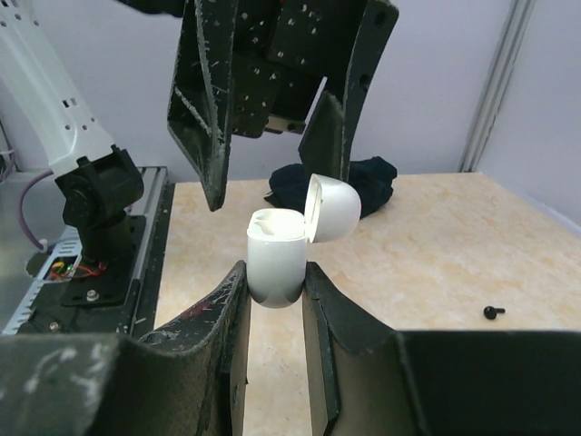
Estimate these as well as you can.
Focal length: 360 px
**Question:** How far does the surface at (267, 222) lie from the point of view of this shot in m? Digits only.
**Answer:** 0.118

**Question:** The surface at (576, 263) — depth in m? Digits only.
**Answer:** 0.555

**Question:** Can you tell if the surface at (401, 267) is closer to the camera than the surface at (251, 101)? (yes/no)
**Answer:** no

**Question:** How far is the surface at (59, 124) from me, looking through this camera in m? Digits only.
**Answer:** 0.384

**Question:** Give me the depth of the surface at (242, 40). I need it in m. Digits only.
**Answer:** 0.197

